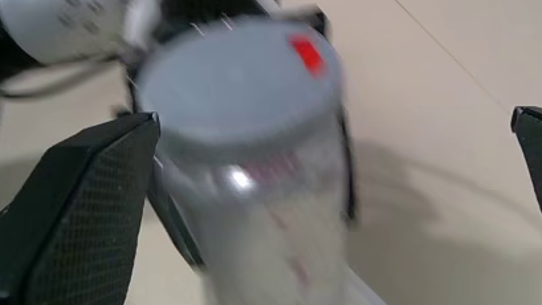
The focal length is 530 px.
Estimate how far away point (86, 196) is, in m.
0.070
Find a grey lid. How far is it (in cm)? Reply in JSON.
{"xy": [233, 93], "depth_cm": 11.9}
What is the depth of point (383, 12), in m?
0.562
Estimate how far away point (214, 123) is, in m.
0.112
